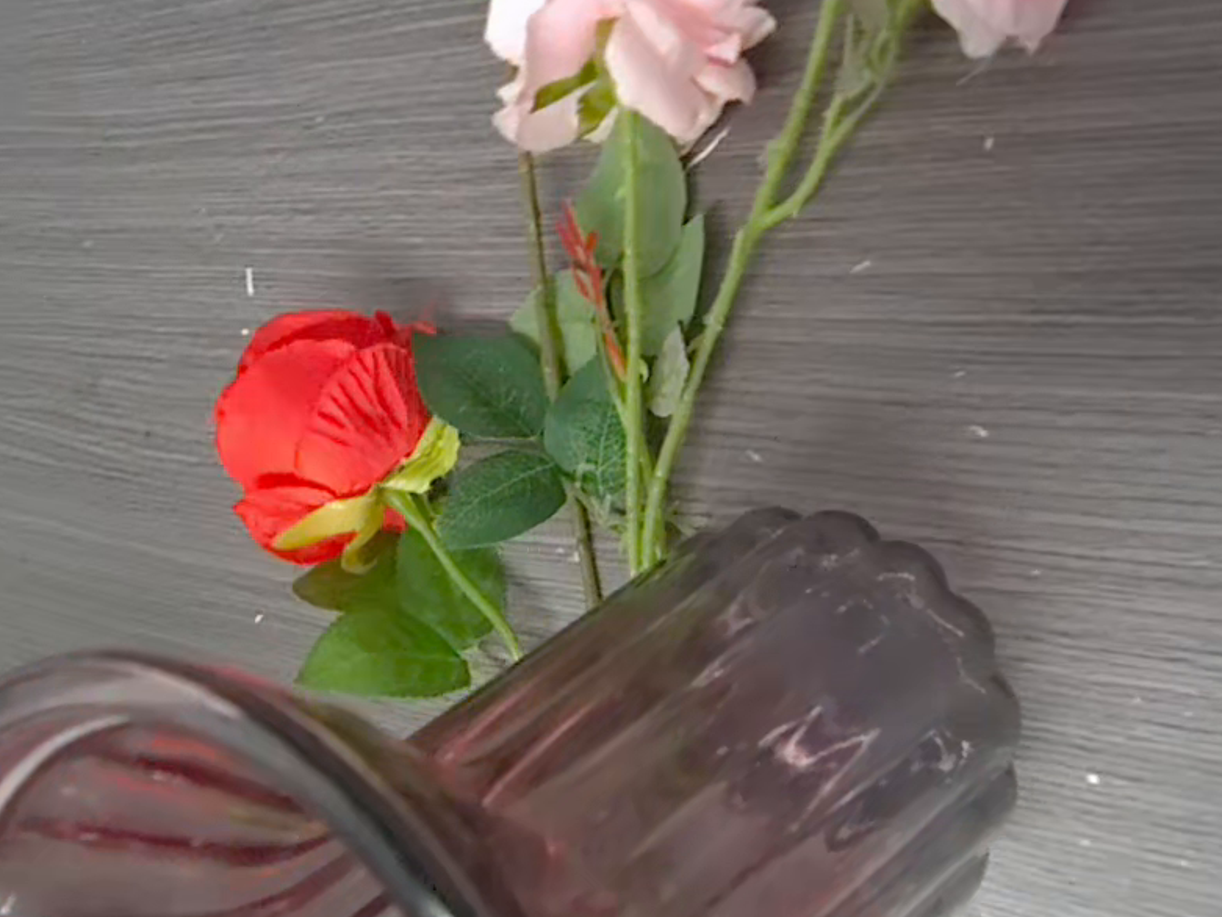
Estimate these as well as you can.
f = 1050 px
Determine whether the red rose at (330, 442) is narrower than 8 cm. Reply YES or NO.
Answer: YES
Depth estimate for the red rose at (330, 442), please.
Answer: 31.5 cm
